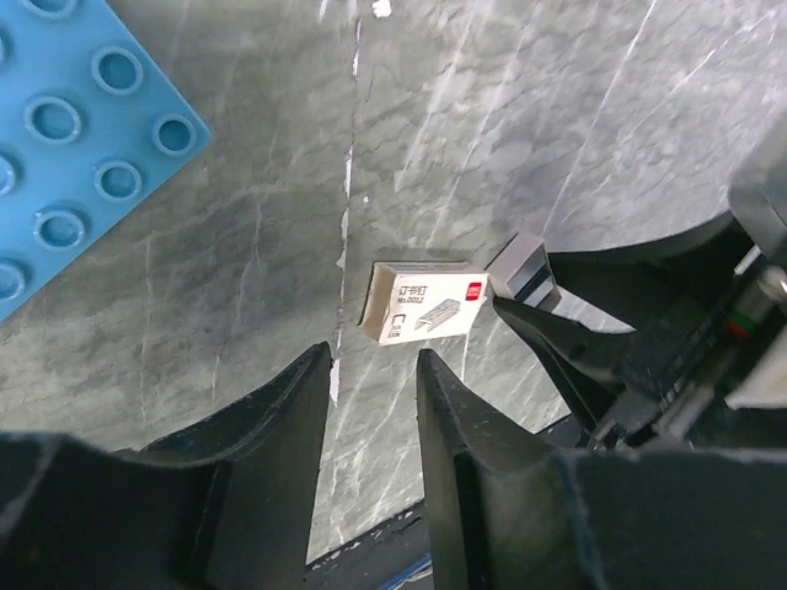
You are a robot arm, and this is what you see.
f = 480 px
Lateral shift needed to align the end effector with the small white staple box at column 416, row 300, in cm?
Roughly 1.5 cm right.
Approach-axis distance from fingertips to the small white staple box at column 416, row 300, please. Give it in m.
Estimated 0.040 m.
